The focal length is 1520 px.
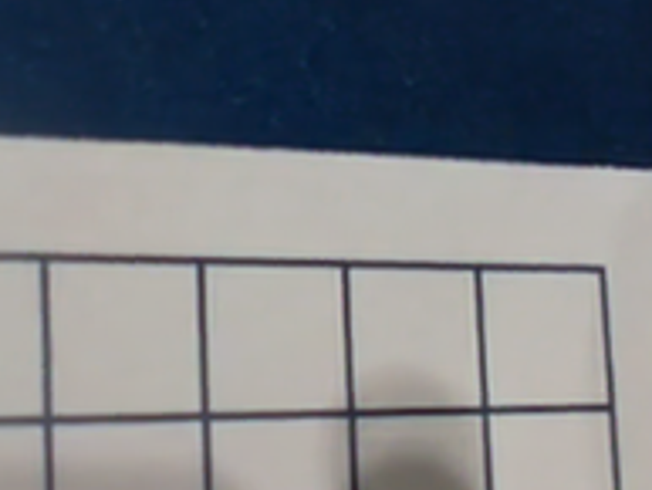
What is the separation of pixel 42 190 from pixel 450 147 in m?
0.068

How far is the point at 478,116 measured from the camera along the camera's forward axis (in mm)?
248

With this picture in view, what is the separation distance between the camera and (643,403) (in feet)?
0.833

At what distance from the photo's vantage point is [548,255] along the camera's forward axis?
0.250m

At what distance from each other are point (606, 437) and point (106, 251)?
0.292 feet

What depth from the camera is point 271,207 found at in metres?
0.228

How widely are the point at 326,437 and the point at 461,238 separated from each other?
0.040 metres

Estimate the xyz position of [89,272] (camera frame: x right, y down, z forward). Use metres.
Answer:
(-0.033, 0.004, 0.213)

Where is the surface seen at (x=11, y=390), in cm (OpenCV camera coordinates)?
(-4.3, 2.0, 20.6)

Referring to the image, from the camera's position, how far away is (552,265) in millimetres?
250

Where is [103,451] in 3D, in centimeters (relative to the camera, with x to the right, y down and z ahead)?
(-3.1, 2.9, 21.1)

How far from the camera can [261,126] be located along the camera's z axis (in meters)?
0.230

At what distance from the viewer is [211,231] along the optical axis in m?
0.223

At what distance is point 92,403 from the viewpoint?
0.211m

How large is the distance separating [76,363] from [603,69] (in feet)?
0.344

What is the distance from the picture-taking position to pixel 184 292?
220 mm

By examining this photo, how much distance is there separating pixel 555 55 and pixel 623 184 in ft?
0.079
